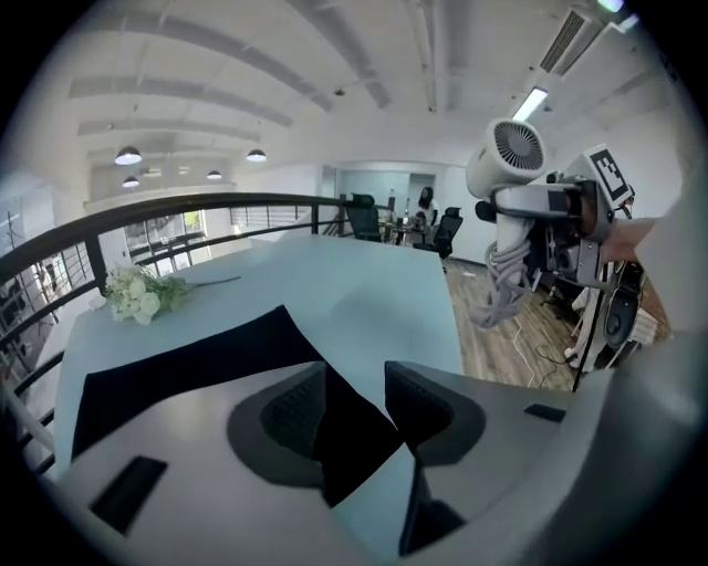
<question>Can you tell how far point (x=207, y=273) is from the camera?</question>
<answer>Around 1.3 ft.</answer>
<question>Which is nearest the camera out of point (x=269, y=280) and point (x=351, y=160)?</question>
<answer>Point (x=269, y=280).</answer>
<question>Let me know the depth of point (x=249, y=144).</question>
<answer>Around 13.6 ft.</answer>
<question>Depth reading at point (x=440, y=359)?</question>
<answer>Around 0.7 ft.</answer>
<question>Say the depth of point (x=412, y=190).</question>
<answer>Around 14.5 ft.</answer>
